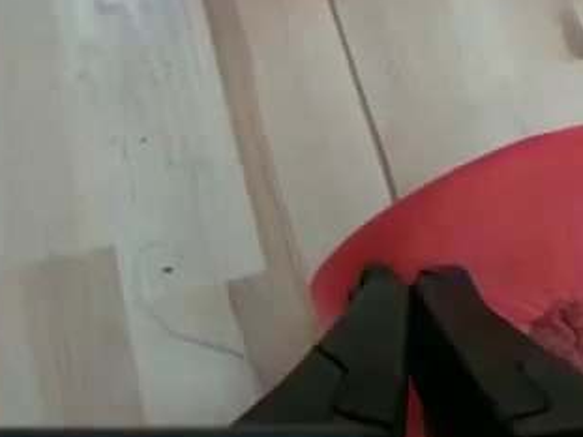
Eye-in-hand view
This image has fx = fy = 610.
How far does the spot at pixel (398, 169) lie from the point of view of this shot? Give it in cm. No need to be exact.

Roughly 21 cm.

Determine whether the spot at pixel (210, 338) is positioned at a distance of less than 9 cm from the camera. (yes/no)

No.

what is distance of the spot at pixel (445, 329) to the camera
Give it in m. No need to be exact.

Roughly 0.08 m.

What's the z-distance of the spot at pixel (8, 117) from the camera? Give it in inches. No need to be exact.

Roughly 9 in.

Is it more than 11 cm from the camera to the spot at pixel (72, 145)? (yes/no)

Yes.

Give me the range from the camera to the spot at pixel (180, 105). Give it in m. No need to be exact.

Roughly 0.22 m.

